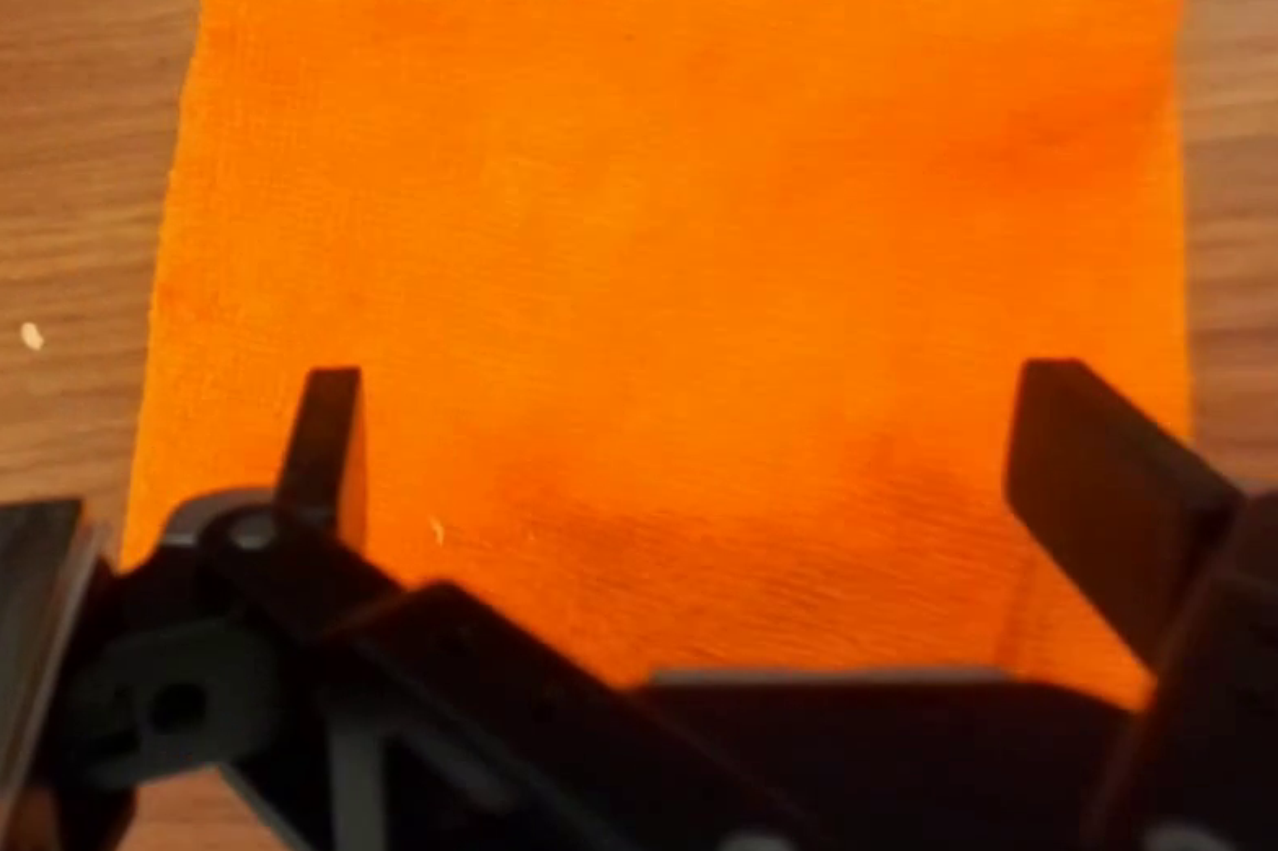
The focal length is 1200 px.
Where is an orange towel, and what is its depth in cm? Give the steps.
Pixel: (693, 199)
Opposite edges: (156, 292), (1184, 328)
Apparent span = sqrt((1184 - 156)**2 + (328 - 292)**2) = 1029 px
Physical span ~ 17.8 cm
Distance = focal length * physical span / apparent span = 1200 * 17.8 / 1029 = 20.8 cm
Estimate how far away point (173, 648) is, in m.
0.11
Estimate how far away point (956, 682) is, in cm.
9.8
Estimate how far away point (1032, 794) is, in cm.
8.6
